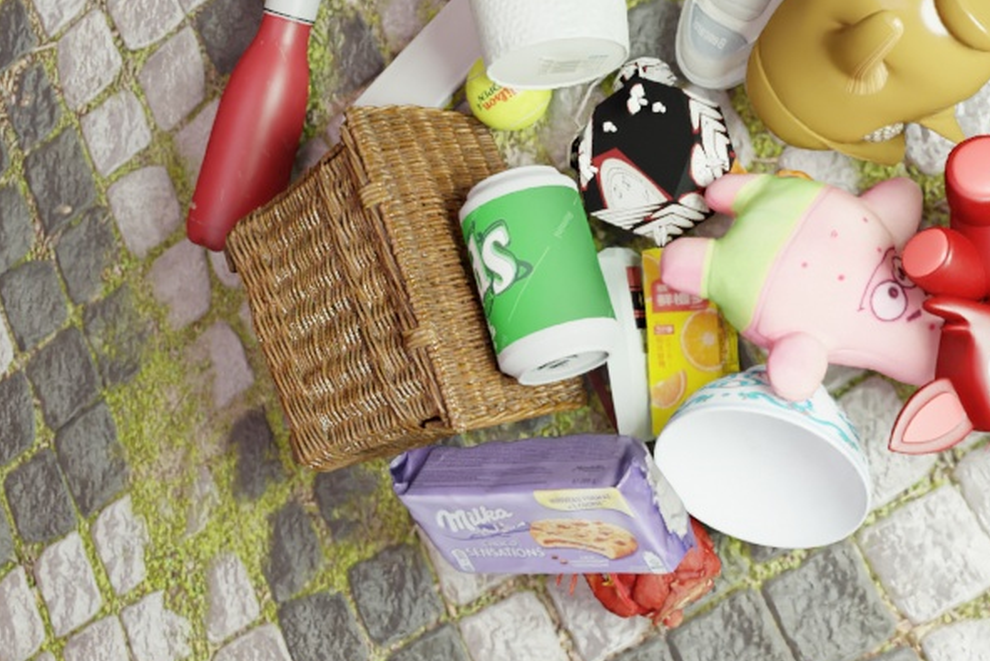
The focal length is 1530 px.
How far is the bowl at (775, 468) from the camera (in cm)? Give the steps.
Endpoints: (654, 459), (866, 459)
Real size ≈ 14.2 cm
Apparent size = 866 - 654 = 212 px
Depth = focal length * real size / apparent size = 1530 * 14.2 / 212 = 102.5 cm
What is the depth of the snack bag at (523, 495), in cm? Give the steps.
Endpoints: (403, 503), (681, 503)
Real size ≈ 18.8 cm
Apparent size = 681 - 403 = 278 px
Depth = focal length * real size / apparent size = 1530 * 18.8 / 278 = 103.5 cm
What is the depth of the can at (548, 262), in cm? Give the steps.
Endpoints: (508, 169), (567, 378)
Real size ≈ 15.4 cm
Apparent size = sqrt((567 - 508)^2 + (378 - 169)^2) = 217 px
Depth = focal length * real size / apparent size = 1530 * 15.4 / 217 = 108.6 cm
